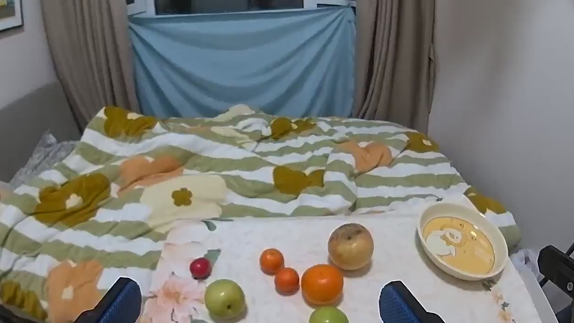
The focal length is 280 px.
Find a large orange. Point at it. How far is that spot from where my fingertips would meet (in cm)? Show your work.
Where the fingertips would meet: pixel (261, 274), depth ≈ 13.1 cm
Large orange: pixel (321, 280), depth ≈ 36.0 cm
Ahead = object depth - fingertip depth = 36.0 - 13.1 = 22.9 cm
Right of the fingertips ≈ 7.9 cm
Down from the fingertips ≈ 7.1 cm
Straight-line distance = √(ahead² + right² + down²) = √(22.9² + 7.9² + 7.1²) = 25.2 cm
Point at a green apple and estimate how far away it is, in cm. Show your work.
Pixel: (223, 295)
Edge pixels: (204, 300), (245, 300)
Apparent size = 245 - 204 = 41 px
Real size ≈ 5.3 cm
Distance from the camera = focal length × real size / apparent size = 280 × 5.3 / 41 = 36.2 cm
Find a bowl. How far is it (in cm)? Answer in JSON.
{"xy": [458, 249], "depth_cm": 42.5}
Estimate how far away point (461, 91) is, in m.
1.027
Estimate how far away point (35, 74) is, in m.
1.073
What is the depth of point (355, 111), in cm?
157.0
